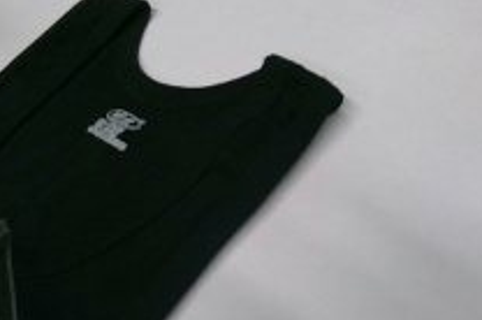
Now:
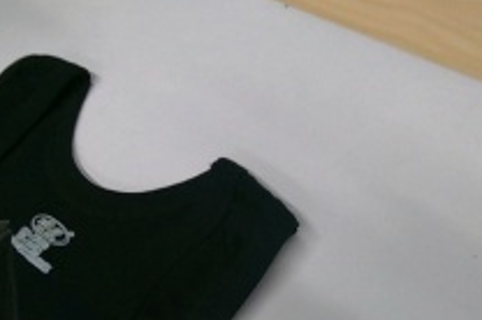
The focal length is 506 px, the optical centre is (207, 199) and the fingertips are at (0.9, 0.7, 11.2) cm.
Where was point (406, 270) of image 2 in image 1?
[438, 128]
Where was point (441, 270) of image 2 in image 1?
[468, 127]
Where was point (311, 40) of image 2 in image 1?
out of view
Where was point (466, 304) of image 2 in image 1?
out of view
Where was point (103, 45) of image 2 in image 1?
out of view
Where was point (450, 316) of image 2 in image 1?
[478, 159]
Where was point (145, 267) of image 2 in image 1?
[209, 139]
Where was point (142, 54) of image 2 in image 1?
out of view
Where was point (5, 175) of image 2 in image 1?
[80, 83]
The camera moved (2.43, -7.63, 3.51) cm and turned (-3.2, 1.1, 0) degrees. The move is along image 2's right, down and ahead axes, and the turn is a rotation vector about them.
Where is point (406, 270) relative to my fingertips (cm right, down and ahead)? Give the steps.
Same point in image 1: (438, 128)
Lens distortion: small
Without the rotation = (438, 128) rotated by (3.2, -1.1, 0) degrees = (428, 100)
Parallax in y = 100 − 270 = -170 px
Pixels from centre = 100 − 199 = -99 px
Depth = (focal length × move down − pixels from centre × move ahead) / parallax = (506 × (-7.63) − (-99) × 3.51) / (-170) = (-3860.78 − (-347.49)) / (-170) = -3513.29 / (-170) = 20.7 cm
Right of the camera = (x − centre x) × depth / focal length = (406 − 207) × 20.7 / 506 = 8.1 cm
Down from the camera = (y − centre y) × depth / focal length = (270 − 199) × 20.7 / 506 = 2.9 cm
From the fingertips = (right, down, depth) − fingertips = (8.1, 2.9, 20.7) − (0.9, 0.7, 11.2) = (7.2, 2.2, 9.5) cm
Would closing now pinch that exact spot? no
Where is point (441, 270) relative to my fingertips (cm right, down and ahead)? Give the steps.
Same point in image 1: (468, 127)
Lens distortion: small
Without the rotation = (468, 127) rotated by (3.2, -1.1, 0) degrees = (458, 99)
Parallax in y = 99 − 270 = -171 px
Pixels from centre = 99 − 199 = -100 px
Depth = (focal length × move down − pixels from centre × move ahead) / parallax = (506 × (-7.63) − (-100) × 3.51) / (-171) = (-3860.78 − (-351)) / (-171) = -3509.78 / (-171) = 20.5 cm
Right of the camera = (x − centre x) × depth / focal length = (441 − 207) × 20.5 / 506 = 9.5 cm
Down from the camera = (y − centre y) × depth / focal length = (270 − 199) × 20.5 / 506 = 2.9 cm
From the fingertips = (right, down, depth) − fingertips = (9.5, 2.9, 20.5) − (0.9, 0.7, 11.2) = (8.6, 2.2, 9.3) cm
Would closing now pinch that exact spot? no
